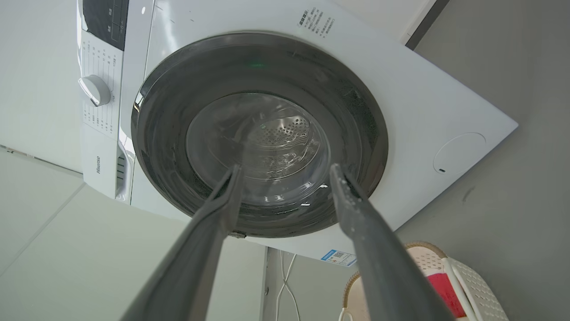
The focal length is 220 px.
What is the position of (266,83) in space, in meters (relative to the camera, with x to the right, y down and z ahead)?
(-0.027, -0.124, 0.364)

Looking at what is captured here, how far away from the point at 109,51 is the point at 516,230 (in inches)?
33.19

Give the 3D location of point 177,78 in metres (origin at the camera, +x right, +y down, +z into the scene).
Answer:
(-0.169, -0.128, 0.351)

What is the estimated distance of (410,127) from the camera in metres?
0.442

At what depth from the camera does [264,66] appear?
1.138 feet

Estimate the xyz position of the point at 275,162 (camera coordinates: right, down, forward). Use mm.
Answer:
(-18, 11, 535)

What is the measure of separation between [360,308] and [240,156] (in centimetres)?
49.0

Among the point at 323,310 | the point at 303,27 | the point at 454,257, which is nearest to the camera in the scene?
the point at 303,27

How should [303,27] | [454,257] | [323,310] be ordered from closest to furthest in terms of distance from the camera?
1. [303,27]
2. [454,257]
3. [323,310]

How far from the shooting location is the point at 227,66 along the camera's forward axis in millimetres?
347

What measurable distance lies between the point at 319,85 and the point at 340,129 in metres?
0.091

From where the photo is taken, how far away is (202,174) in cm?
51.1

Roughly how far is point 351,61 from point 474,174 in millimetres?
434

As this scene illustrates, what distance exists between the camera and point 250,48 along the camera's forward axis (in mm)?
332

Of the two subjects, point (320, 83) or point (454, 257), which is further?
point (454, 257)

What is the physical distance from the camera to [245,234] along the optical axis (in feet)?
1.877

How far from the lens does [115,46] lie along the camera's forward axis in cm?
38.6

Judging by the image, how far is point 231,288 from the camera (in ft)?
4.213

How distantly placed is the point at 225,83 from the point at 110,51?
23.4 cm

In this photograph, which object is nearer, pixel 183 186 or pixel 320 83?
pixel 320 83

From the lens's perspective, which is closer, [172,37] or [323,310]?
[172,37]

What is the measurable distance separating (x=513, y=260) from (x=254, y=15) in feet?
2.088

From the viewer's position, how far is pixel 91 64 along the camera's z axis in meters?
0.408
